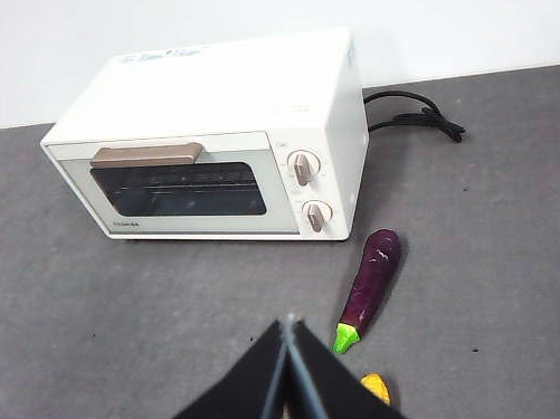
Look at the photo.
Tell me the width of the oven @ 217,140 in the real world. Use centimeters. 26
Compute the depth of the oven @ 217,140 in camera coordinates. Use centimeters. 55
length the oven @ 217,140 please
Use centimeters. 41
